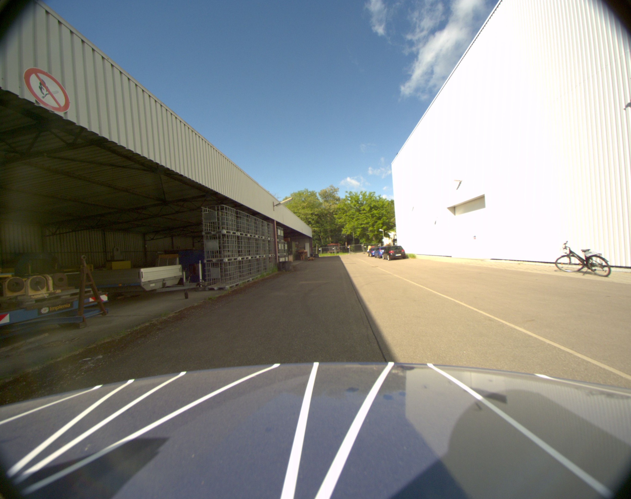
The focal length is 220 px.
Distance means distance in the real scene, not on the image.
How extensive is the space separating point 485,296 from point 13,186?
17764mm

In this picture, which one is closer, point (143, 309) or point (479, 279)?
point (143, 309)

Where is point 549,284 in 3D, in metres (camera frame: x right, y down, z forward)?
(7.72, 1.08, 7.35)

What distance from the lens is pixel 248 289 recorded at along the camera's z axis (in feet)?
32.6

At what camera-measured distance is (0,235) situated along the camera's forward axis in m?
12.5

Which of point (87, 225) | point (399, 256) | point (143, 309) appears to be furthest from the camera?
point (399, 256)

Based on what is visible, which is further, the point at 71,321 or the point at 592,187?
the point at 592,187

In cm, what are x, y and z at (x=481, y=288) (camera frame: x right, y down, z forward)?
(578, 126, 778)

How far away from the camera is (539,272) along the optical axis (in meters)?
9.54

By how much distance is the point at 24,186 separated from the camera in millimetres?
8996

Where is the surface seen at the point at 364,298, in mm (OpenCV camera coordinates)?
(1594, 1542, 7361)

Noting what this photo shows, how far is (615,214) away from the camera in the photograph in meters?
7.81

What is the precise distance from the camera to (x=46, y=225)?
14403 mm

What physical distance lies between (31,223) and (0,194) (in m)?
6.21

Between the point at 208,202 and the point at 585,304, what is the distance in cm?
1706

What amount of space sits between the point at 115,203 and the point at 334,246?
45.2 meters

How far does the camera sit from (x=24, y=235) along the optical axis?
13.5m

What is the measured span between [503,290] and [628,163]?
236 inches

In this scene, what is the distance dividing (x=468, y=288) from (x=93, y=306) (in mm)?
10821

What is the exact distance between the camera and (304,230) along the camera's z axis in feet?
105

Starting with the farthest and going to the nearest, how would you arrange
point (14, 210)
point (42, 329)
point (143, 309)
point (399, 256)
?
point (399, 256) > point (14, 210) > point (143, 309) > point (42, 329)

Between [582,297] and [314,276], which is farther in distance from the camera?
[314,276]

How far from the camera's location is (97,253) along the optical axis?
687 inches
